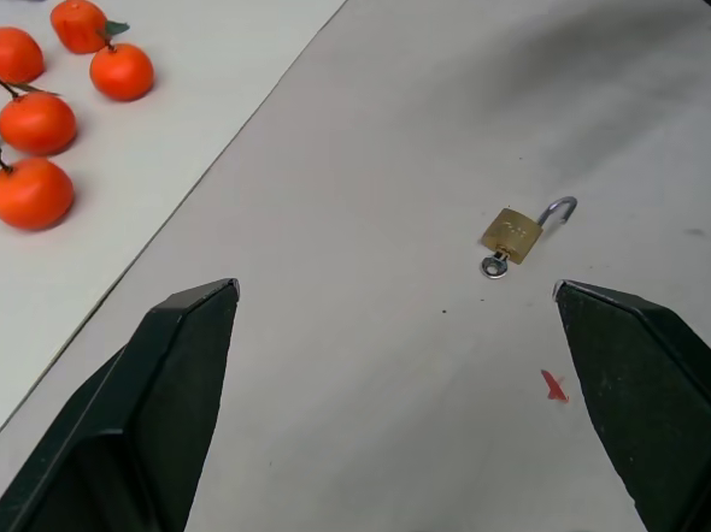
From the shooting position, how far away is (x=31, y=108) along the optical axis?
0.266 metres

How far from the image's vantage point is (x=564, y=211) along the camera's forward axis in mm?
238

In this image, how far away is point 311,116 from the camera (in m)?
0.286

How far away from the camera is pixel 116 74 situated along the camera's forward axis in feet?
0.953

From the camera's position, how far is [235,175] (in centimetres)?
25.5

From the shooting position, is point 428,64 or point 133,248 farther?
point 428,64

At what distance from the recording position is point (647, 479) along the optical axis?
0.240ft

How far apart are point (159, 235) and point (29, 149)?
11.0 centimetres

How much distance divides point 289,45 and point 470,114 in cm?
13.8

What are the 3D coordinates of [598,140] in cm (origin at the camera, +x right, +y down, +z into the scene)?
(13.9, -7.2, 26.9)

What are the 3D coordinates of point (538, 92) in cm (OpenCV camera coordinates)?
(11.5, -11.0, 29.7)

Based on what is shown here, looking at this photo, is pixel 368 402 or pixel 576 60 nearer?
pixel 368 402

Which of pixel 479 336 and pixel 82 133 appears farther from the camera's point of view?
pixel 82 133

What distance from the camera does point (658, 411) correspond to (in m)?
0.071

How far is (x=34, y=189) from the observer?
0.233m

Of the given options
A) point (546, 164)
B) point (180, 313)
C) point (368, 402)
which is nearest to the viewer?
point (180, 313)

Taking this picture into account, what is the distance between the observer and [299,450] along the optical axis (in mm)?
170

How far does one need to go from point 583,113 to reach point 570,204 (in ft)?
0.260

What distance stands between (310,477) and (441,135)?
0.653 feet

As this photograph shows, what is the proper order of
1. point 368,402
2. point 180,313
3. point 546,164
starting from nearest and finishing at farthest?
1. point 180,313
2. point 368,402
3. point 546,164

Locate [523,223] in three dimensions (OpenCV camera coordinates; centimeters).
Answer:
(8.3, -2.1, 23.4)

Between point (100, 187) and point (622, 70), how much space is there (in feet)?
1.071

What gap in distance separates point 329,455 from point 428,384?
1.87 inches
